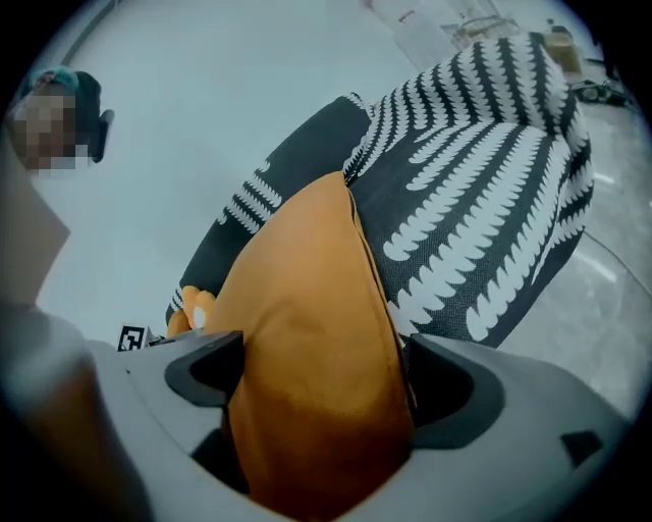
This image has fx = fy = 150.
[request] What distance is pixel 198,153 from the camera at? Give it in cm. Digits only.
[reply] 46.0
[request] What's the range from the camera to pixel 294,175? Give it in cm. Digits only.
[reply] 50.9
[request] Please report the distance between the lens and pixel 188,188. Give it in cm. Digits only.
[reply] 50.2
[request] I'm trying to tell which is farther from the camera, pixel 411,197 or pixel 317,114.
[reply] pixel 317,114
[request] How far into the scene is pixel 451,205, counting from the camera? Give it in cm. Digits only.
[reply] 16.3
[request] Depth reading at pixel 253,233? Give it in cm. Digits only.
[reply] 54.8
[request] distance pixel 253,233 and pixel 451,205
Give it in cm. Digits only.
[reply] 58.3
